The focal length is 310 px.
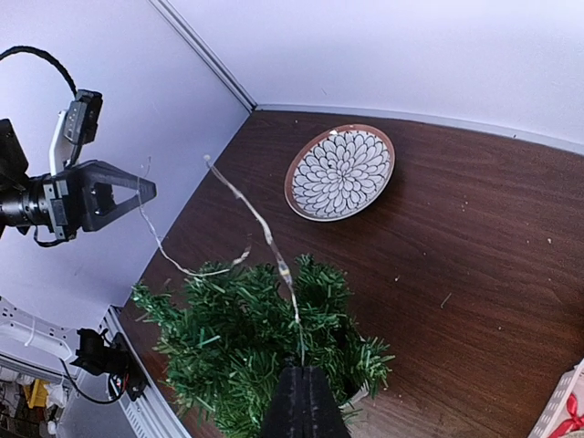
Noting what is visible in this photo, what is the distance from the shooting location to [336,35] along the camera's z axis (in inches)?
19.53

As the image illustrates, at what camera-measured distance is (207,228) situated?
2.250ft

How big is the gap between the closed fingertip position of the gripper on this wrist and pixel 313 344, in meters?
0.11

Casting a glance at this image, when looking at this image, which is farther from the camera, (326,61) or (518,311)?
(326,61)

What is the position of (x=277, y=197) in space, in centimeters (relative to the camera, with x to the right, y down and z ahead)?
(-3.7, -3.8, 61.8)

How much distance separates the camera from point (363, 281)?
436 mm

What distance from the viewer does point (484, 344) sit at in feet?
1.00

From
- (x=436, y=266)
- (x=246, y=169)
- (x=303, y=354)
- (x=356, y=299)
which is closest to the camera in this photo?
(x=303, y=354)

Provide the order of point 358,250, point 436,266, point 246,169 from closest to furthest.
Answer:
point 436,266, point 358,250, point 246,169

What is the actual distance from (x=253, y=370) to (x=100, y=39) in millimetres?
770

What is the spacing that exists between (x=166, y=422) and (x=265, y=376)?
0.47 metres

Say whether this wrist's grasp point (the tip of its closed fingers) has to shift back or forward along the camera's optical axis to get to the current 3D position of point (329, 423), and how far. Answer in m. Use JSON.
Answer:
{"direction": "back", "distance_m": 0.031}

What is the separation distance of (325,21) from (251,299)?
1.628 feet

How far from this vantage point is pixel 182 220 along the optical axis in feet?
2.48

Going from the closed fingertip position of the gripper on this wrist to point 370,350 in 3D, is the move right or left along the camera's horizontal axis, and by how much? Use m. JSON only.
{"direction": "right", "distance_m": 0.051}

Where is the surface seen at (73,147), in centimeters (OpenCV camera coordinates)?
(-23.1, -7.1, 25.7)

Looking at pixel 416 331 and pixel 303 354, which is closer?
pixel 303 354

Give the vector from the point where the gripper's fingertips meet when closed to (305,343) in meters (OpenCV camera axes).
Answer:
(0.004, 0.030, 0.103)

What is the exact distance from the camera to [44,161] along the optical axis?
0.54 meters

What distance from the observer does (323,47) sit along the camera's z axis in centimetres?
54.4

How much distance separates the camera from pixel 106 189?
28.1cm

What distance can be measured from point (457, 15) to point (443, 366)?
0.47 meters

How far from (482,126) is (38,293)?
3.480ft

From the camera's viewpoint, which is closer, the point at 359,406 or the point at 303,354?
the point at 303,354

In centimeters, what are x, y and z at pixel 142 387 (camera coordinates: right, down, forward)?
(-32.7, 36.3, 53.4)

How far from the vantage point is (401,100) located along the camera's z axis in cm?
55.9

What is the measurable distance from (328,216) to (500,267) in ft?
0.90
